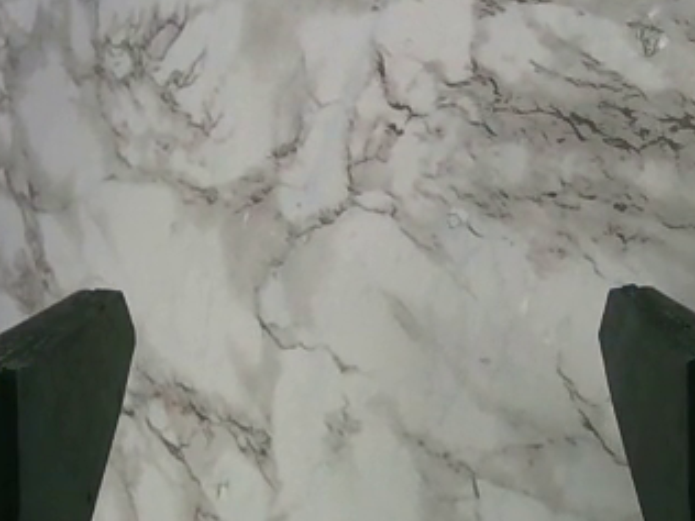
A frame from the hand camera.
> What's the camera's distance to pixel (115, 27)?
16.1 inches
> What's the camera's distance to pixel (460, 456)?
8.8 inches
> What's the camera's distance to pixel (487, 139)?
8.8 inches
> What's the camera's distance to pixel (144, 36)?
15.1 inches
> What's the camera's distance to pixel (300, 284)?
11.1 inches
